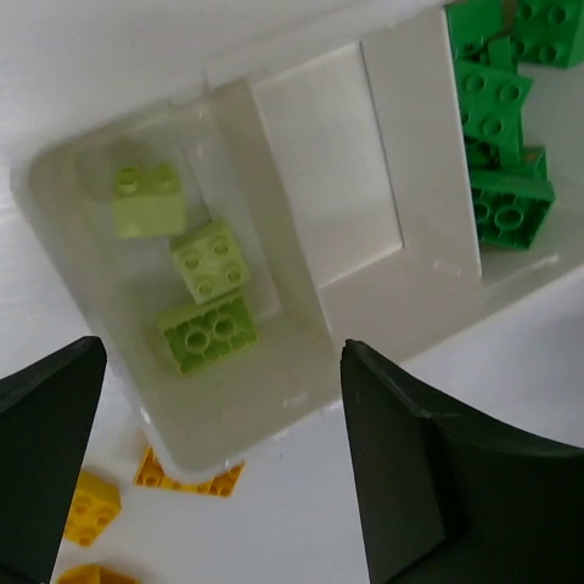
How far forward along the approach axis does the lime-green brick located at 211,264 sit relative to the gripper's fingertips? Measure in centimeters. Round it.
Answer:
Roughly 9 centimeters.
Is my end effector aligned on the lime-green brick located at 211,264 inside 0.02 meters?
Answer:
no
